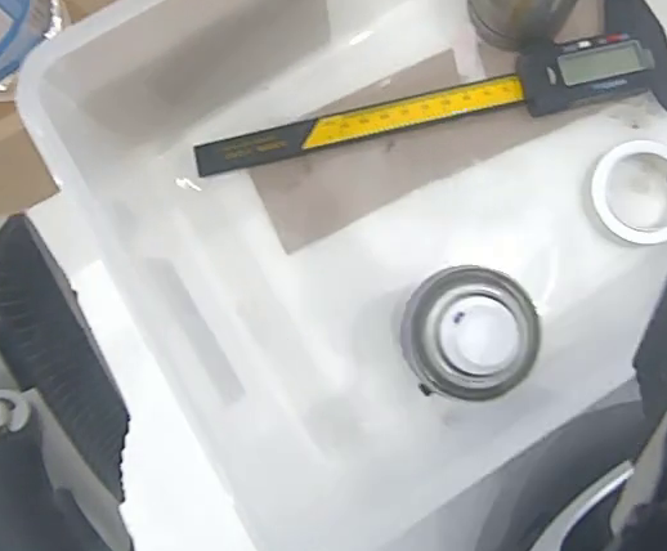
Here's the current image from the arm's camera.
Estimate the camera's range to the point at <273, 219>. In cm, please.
approximately 29.5cm

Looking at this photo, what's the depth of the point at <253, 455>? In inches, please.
approximately 8.4in

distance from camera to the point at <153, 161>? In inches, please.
approximately 11.8in

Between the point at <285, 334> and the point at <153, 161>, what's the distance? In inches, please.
approximately 4.2in

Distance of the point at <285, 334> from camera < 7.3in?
no

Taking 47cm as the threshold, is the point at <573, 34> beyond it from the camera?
no

